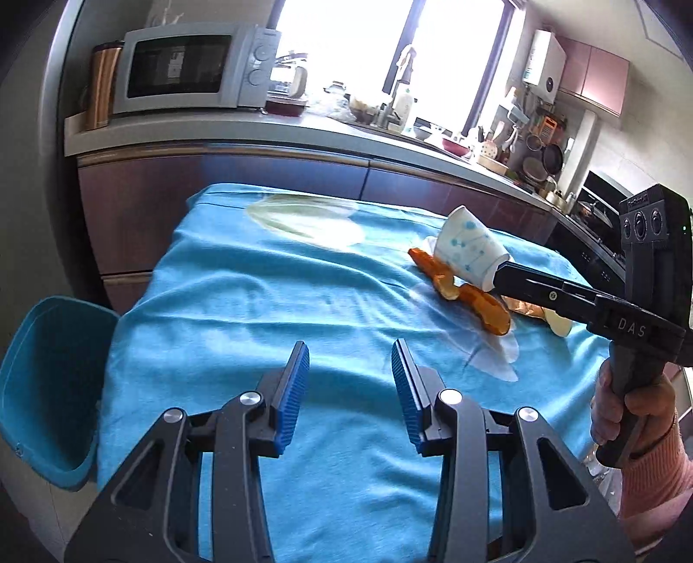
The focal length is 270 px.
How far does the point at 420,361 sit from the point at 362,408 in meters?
0.070

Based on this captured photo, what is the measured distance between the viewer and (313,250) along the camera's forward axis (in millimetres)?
280

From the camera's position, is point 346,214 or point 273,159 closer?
point 346,214

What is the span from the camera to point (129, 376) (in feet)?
0.384

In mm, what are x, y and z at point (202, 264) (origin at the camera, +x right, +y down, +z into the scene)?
(-131, -14, 213)

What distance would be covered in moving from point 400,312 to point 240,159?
0.462 meters

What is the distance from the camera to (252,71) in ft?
1.643

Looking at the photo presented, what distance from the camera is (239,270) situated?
0.225m

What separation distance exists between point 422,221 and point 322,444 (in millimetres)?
368

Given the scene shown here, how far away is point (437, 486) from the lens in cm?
12.3

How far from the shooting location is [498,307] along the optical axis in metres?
0.257

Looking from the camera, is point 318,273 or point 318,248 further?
point 318,248

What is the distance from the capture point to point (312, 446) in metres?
0.130

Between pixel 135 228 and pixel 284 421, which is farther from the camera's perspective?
pixel 135 228

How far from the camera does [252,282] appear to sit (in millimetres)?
218

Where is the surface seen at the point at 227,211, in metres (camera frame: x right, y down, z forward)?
(-0.150, -0.085, 0.297)

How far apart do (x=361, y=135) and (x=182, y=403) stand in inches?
25.88
